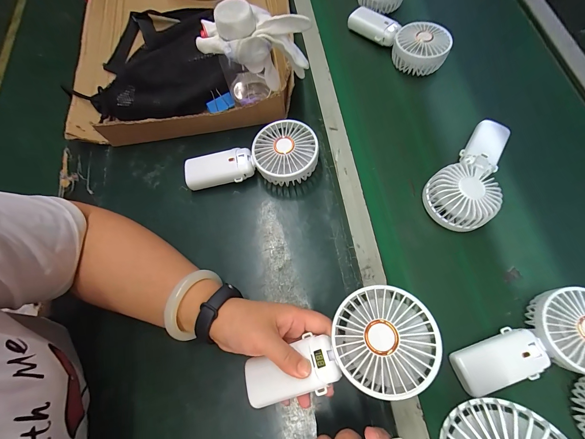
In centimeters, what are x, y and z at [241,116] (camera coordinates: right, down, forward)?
(-7.3, -14.6, 38.5)

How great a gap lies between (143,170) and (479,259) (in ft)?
1.601

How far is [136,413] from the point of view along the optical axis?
0.293 metres

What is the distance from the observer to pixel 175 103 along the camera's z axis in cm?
39.9

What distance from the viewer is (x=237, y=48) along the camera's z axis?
0.990 feet

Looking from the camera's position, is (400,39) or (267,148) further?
(400,39)

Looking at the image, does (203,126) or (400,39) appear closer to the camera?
(203,126)

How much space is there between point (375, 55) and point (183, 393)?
0.599 metres

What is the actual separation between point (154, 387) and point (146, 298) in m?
0.104

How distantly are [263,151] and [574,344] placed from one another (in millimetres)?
411

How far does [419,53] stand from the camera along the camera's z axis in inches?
17.21

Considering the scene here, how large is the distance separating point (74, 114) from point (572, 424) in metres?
0.740

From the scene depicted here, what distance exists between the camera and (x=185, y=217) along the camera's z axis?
0.380 meters

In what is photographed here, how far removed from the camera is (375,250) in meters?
0.357

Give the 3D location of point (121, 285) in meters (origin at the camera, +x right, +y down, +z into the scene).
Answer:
(-0.178, 0.068, 0.283)

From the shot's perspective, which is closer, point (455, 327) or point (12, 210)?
point (12, 210)

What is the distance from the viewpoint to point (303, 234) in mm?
367

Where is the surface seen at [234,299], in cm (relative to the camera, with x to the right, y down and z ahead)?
(-6.1, 8.4, 28.7)

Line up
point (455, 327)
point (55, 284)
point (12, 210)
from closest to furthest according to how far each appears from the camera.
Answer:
point (12, 210) < point (55, 284) < point (455, 327)

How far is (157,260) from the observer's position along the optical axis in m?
0.300

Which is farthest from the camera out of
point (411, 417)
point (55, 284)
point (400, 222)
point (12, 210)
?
point (400, 222)

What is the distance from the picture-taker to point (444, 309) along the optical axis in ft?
1.109

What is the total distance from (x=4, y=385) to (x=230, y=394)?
191 mm
